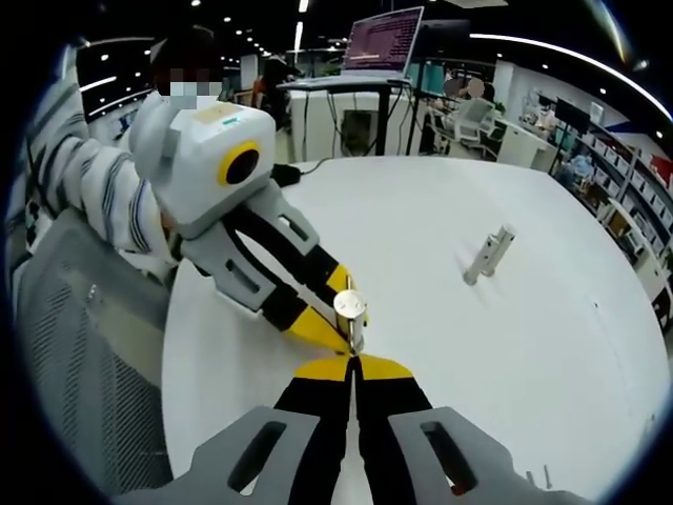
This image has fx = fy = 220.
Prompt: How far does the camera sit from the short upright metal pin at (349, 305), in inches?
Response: 5.1 inches

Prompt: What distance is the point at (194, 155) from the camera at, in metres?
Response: 0.070 metres

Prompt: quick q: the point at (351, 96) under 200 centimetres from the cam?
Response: Yes

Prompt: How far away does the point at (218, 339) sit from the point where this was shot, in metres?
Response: 0.168 metres

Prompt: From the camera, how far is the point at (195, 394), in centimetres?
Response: 12.9 centimetres

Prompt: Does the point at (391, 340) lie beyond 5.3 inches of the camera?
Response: Yes

